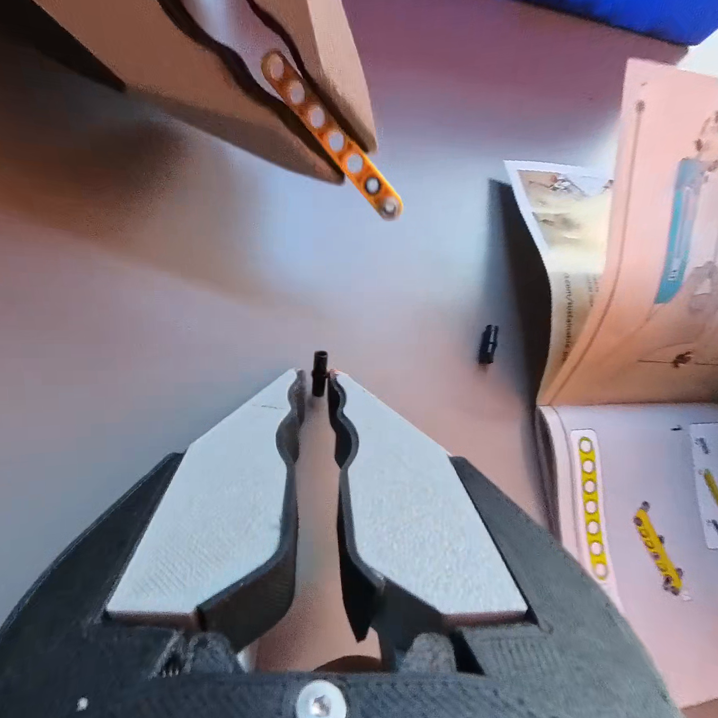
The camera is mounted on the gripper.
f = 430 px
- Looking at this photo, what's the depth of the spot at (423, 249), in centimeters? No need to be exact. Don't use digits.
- nineteen centimetres
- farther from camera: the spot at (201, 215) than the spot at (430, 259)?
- no
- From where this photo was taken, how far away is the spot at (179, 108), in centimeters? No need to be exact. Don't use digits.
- twelve centimetres
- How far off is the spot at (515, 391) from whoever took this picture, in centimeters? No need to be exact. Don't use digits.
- nineteen centimetres
